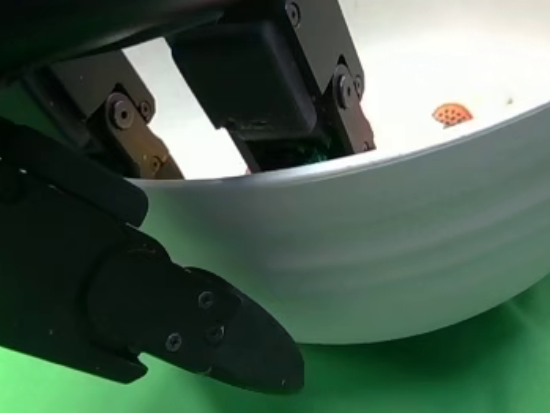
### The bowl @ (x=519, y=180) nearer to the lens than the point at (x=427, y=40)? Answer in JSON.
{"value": true}

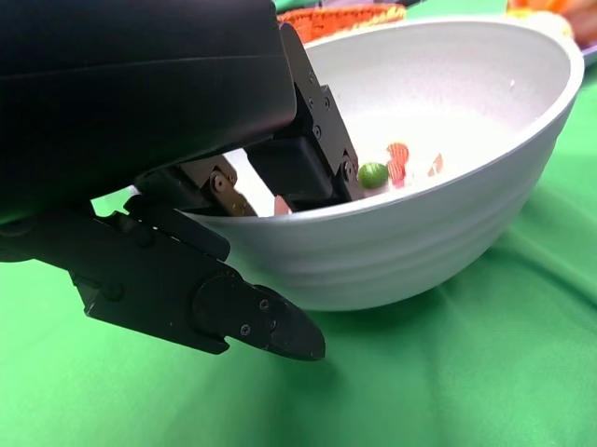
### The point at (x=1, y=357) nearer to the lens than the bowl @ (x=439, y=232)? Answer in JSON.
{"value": false}

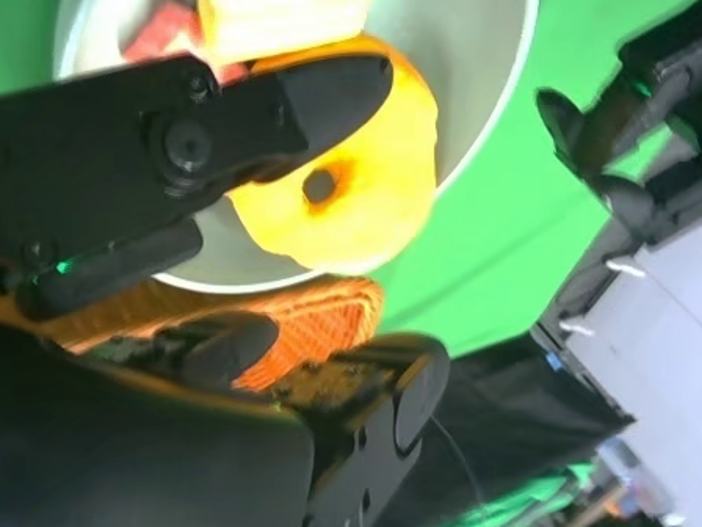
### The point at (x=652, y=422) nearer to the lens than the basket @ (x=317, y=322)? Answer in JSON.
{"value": false}

